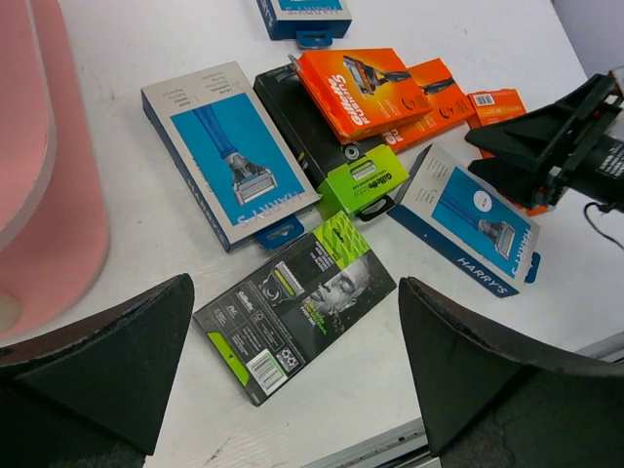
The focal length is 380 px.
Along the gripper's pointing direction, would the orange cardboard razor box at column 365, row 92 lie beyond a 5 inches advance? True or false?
True.

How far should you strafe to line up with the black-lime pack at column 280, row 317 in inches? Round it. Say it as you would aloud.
Left one inch.

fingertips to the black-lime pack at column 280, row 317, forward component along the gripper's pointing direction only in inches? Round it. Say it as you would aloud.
Three inches.

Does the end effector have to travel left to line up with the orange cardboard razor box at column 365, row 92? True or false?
False.

